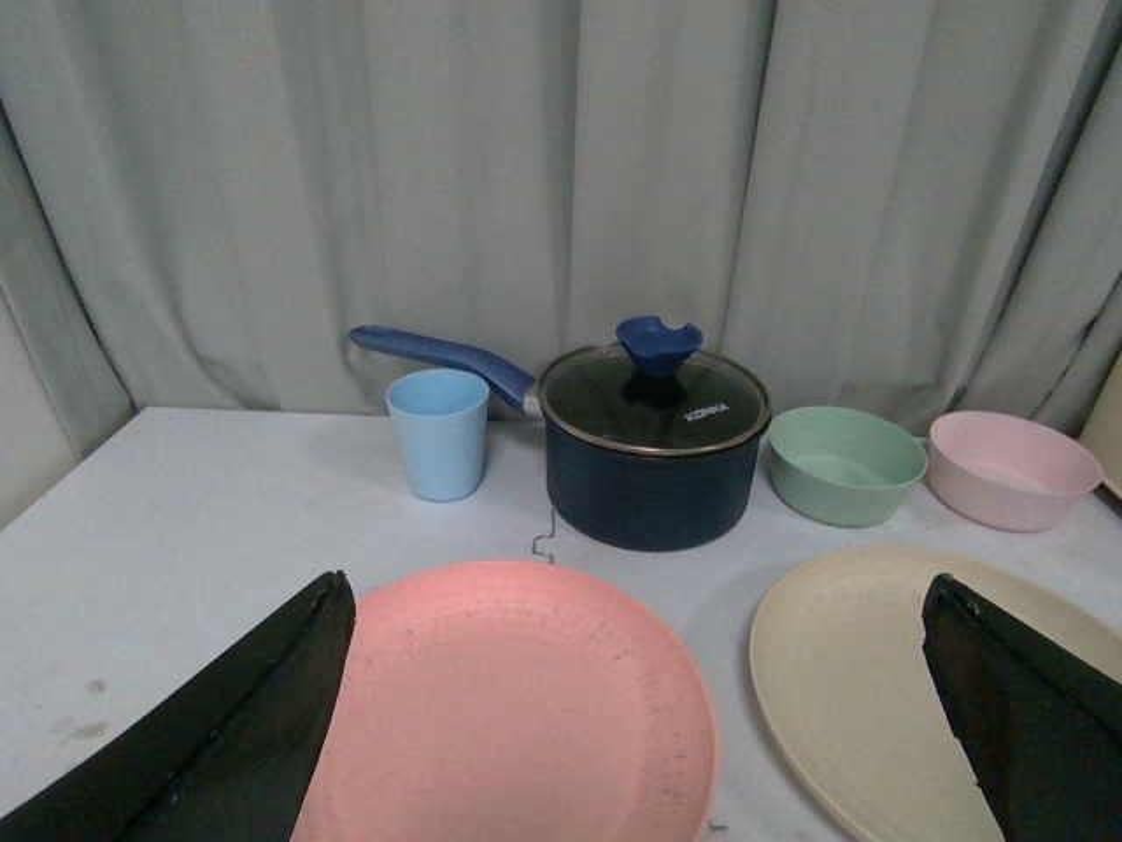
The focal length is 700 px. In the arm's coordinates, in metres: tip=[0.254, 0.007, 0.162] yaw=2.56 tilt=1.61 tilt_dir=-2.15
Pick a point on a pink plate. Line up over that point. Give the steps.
Pink plate: at (511, 713)
Going straight down, the gripper lands: below the picture
Offset right in the picture ≈ -0.027 m
Offset up in the picture ≈ 0.186 m
Picture right, in the arm's axes = (cos(yaw), sin(yaw)) = (cos(2.56), sin(2.56)) = (-0.836, 0.549)
Picture up, in the arm's axes = (-sin(yaw), cos(yaw)) = (-0.549, -0.836)
Move = offset right · picture right + offset up · picture up = -0.027 · (-0.836, 0.549) + 0.186 · (-0.549, -0.836) = (-0.080, -0.170) m
Target = tip + move = (0.254, 0.007) + (-0.080, -0.170) = (0.174, -0.163) m
Distance to move = √((-0.080)² + (-0.170)²) = 0.188 m
Lined up to begin with (within 0.02 m)? 0.188 ≥ 0.02, so no
